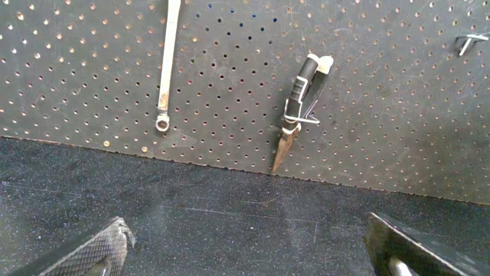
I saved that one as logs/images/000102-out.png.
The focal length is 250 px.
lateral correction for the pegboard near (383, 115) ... Right: 18.4 cm
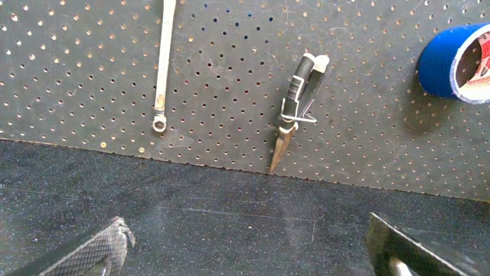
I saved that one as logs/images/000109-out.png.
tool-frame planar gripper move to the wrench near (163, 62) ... Left: 11.1 cm; up: 2.1 cm
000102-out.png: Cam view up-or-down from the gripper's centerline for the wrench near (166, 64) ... Up
